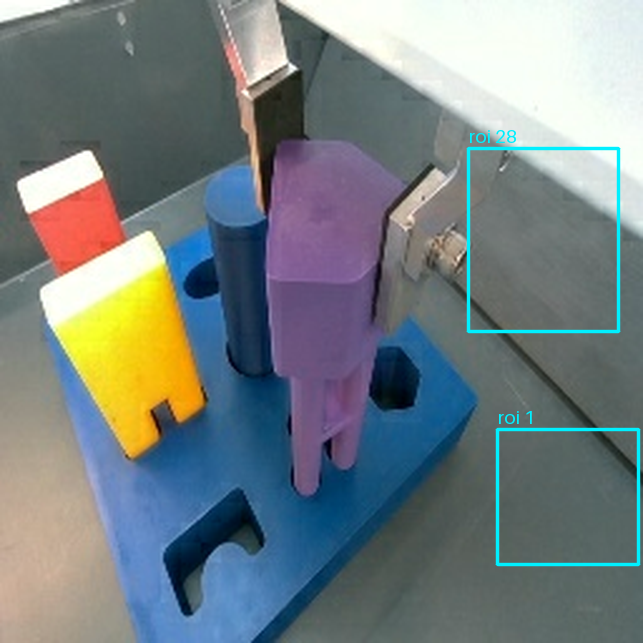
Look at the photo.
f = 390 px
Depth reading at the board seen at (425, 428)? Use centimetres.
25.8
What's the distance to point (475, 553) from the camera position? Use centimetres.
26.8
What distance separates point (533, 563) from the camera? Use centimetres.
26.6
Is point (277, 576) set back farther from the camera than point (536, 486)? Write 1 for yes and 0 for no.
0
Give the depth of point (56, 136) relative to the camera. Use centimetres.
36.0
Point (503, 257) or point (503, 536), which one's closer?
point (503, 536)
